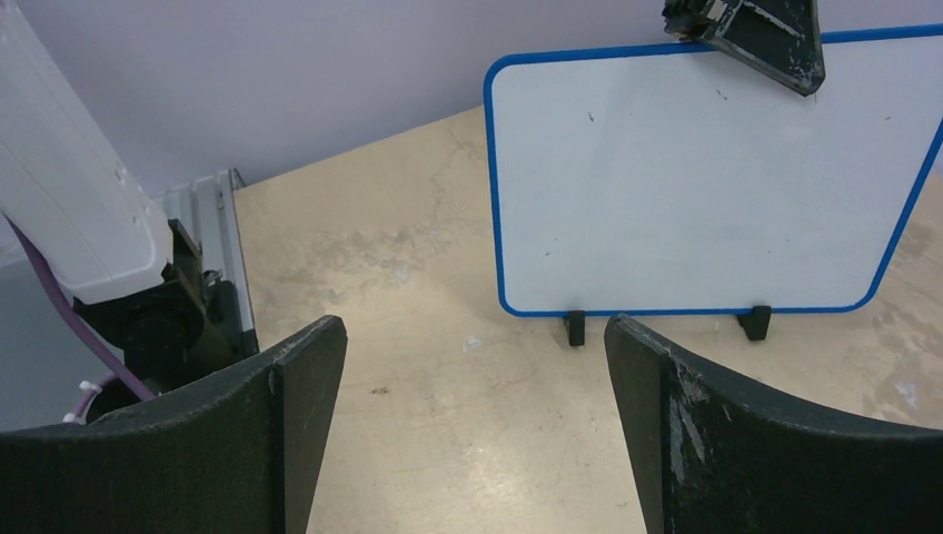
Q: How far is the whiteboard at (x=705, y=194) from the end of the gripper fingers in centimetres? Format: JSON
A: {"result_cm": 27.0}
